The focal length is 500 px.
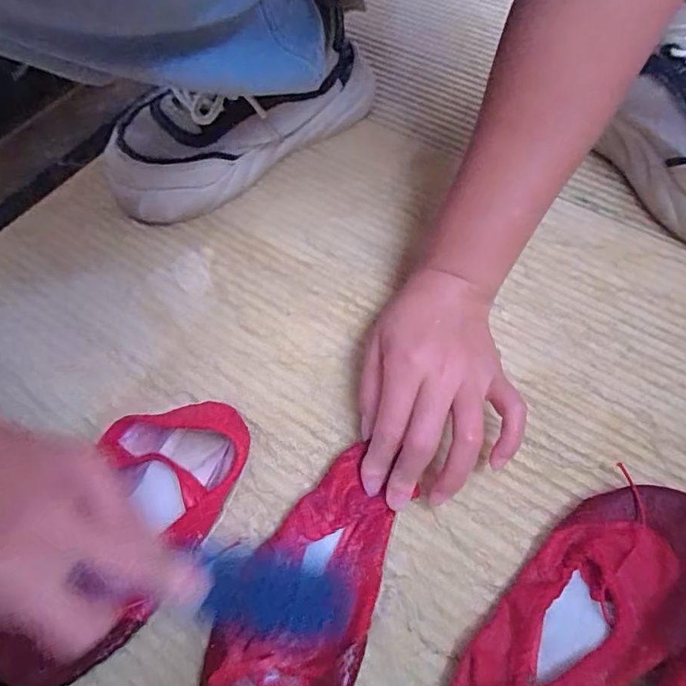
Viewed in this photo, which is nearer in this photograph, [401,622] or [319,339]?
[401,622]

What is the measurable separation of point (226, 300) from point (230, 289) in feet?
0.034

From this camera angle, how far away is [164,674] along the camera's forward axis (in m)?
0.263

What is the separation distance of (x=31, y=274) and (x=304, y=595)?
33.9 centimetres

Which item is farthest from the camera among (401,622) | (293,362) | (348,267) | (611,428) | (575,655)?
(348,267)

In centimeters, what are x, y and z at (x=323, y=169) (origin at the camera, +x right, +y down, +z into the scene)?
(-1.4, -14.7, 45.6)

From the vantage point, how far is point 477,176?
0.286 metres

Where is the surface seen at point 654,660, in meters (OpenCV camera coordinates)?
(0.146, 0.149, 0.208)

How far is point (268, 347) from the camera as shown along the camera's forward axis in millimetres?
364

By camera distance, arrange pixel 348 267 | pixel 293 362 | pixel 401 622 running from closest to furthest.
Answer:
pixel 401 622
pixel 293 362
pixel 348 267

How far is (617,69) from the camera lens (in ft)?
0.812

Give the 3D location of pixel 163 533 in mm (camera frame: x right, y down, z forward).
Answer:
(-101, 110, 290)

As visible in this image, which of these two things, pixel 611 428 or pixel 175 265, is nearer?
pixel 611 428

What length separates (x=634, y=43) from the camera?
0.796 feet

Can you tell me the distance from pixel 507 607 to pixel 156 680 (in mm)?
190

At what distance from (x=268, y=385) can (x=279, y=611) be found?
144 millimetres

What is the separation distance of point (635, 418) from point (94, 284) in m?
0.407

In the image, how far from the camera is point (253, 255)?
1.349 ft

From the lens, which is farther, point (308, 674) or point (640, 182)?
point (640, 182)

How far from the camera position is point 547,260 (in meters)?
0.372

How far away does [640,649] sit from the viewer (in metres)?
0.214

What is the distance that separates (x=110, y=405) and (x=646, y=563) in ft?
1.123

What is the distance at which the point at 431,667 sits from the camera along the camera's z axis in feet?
0.797
